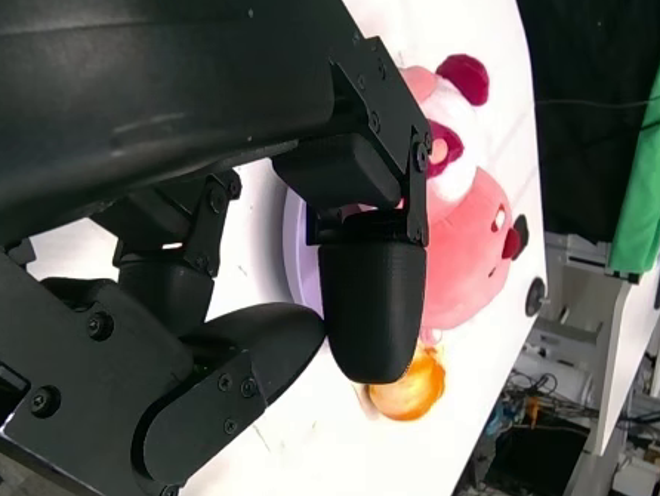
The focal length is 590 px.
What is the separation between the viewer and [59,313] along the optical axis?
2.98 inches

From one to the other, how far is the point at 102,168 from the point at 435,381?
46.0 cm

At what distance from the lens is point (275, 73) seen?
89mm

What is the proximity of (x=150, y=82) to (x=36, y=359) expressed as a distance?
0.121 ft

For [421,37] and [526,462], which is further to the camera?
[526,462]

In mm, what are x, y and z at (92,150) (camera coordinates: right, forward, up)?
(-27, 68, 11)

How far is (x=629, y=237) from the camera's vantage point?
1.002 m

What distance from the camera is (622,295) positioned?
1126mm

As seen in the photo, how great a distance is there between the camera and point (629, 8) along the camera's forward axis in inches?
31.12

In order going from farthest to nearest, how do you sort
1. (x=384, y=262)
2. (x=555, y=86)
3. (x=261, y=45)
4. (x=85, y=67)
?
(x=555, y=86) → (x=384, y=262) → (x=261, y=45) → (x=85, y=67)

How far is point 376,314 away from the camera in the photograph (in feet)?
0.457

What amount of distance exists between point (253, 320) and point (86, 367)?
4.6cm

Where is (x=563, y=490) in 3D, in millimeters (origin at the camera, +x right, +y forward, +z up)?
(1027, 2497, -1071)

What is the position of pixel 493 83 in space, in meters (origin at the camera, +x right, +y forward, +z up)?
(0.160, 0.576, 0.160)

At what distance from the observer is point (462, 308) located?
38.7 cm

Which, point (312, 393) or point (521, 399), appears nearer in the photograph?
point (312, 393)

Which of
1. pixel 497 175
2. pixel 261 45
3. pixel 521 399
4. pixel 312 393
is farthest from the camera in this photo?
pixel 521 399

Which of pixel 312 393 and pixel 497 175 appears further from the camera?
pixel 497 175

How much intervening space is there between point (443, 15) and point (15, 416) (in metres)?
0.468

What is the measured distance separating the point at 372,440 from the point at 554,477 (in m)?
2.406

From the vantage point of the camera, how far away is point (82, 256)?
262 millimetres

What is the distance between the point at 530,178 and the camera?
719 mm

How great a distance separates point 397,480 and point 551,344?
100.8cm
